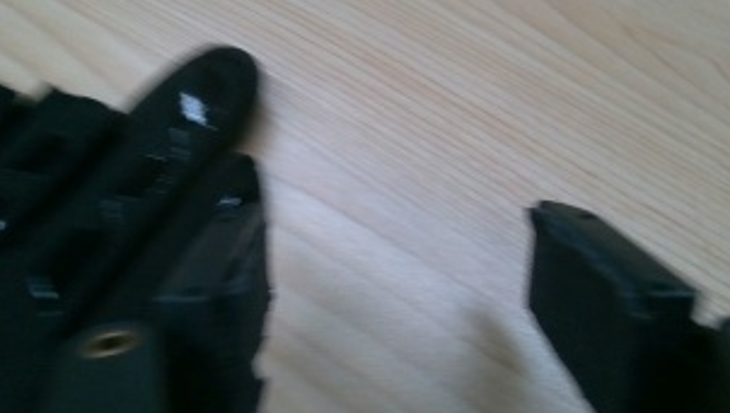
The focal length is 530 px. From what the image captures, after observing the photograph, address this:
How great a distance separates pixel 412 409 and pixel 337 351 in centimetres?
2.0

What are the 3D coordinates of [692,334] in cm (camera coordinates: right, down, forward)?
(4.1, 1.6, 6.6)

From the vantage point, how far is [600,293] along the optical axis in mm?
72

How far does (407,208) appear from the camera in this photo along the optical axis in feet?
0.439

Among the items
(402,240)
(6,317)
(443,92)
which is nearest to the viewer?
(6,317)

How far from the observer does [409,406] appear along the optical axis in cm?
11.1

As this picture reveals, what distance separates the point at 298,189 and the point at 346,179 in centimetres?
1.3

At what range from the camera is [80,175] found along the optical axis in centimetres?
12.0

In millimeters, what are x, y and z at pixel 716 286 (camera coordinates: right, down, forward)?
(84, 19, 127)

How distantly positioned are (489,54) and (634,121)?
4.6 centimetres

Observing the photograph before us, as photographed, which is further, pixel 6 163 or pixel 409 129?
pixel 409 129

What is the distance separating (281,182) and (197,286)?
70 millimetres

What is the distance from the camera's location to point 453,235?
131 millimetres

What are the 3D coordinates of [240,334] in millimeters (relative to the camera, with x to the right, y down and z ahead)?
(-17, 18, 72)

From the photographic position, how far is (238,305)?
0.229 ft

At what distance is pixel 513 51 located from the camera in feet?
0.534

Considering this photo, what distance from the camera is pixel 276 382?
0.367 feet

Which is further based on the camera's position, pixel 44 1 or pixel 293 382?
pixel 44 1

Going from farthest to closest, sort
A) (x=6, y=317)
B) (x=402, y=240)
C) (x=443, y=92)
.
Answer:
(x=443, y=92) → (x=402, y=240) → (x=6, y=317)

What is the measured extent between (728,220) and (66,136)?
166 mm

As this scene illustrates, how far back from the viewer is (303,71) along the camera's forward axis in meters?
0.156

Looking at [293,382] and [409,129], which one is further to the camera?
[409,129]

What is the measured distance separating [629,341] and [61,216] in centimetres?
11.2
